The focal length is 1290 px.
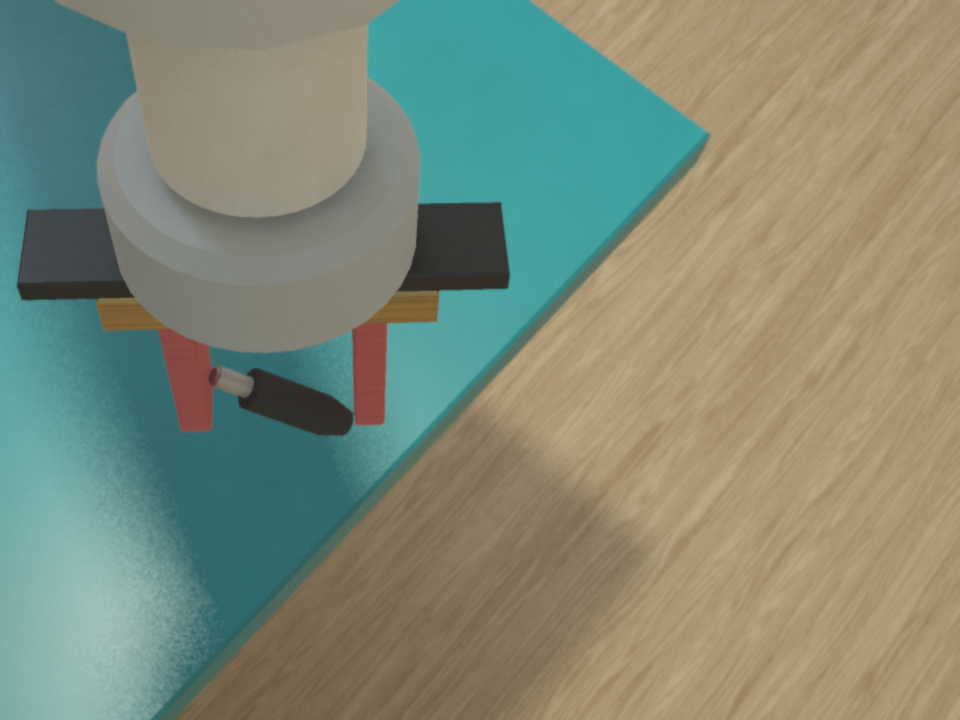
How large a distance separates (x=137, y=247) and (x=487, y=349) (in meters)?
0.322

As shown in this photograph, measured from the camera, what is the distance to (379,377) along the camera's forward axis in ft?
1.022

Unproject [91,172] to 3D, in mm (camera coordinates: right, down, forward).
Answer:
(-171, -83, 569)

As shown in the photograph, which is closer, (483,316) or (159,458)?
(159,458)

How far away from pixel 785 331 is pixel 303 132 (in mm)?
1162

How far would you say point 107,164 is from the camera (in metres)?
0.251

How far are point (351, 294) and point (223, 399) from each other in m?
0.292

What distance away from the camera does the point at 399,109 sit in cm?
26.7

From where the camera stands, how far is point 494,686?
45.09 inches

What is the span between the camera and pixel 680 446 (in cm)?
126.5

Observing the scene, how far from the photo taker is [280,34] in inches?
7.33

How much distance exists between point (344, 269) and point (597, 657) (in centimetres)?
97.5

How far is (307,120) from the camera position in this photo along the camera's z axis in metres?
0.224

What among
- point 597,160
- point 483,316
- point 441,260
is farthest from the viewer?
point 597,160

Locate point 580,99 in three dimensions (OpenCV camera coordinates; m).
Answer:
(0.048, -0.125, 0.619)

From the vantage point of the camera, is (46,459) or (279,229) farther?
(46,459)

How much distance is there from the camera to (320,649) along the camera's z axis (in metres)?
1.140

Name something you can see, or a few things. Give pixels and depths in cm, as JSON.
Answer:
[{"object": "plug", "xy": [285, 401], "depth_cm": 32.7}]
